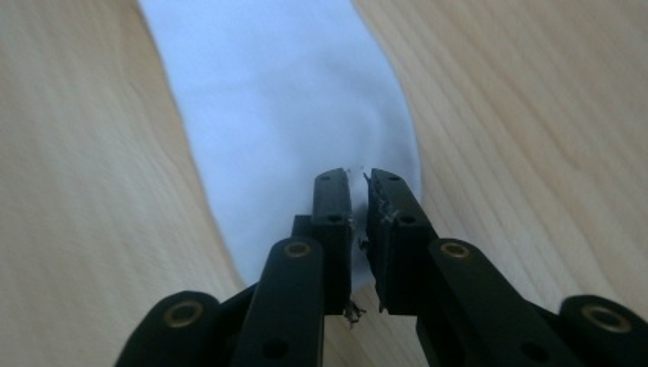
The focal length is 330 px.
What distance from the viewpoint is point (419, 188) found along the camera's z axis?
0.127 meters

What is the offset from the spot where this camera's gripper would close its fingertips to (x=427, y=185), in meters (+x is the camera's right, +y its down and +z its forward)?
(0.031, -0.006, 0.016)

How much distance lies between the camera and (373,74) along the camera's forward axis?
134mm

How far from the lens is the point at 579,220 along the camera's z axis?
0.429 ft

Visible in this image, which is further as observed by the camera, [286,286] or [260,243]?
[260,243]

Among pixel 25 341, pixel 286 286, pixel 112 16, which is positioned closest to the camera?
pixel 286 286

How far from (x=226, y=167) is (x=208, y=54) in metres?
0.047

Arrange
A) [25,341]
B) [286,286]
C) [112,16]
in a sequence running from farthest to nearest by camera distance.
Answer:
1. [112,16]
2. [25,341]
3. [286,286]

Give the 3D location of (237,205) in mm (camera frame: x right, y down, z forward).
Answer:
(-31, 8, 119)

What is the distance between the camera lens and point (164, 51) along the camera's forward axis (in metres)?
0.130

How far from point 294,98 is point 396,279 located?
0.081m

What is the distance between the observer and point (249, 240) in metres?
0.116

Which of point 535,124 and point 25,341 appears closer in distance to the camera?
point 25,341

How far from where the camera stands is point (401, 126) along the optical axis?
0.131 meters

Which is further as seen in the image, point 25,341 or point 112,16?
point 112,16

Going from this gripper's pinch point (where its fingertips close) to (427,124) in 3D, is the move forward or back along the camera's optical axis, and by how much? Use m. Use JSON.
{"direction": "forward", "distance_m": 0.021}

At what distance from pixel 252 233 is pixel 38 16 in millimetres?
120

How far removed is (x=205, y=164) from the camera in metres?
0.122

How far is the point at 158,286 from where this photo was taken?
0.111 meters

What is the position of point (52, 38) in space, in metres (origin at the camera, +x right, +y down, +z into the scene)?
(-0.104, -0.055, 0.127)

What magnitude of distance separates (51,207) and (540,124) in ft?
0.621

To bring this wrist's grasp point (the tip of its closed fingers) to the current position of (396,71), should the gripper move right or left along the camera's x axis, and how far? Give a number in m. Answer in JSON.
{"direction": "right", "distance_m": 0.021}

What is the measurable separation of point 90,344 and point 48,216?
4.6 centimetres

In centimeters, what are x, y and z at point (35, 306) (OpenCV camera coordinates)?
(-9.3, 4.0, 10.6)

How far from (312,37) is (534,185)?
107 mm

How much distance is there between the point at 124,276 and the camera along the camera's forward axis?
0.364 ft

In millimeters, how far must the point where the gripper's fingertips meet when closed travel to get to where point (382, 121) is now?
33
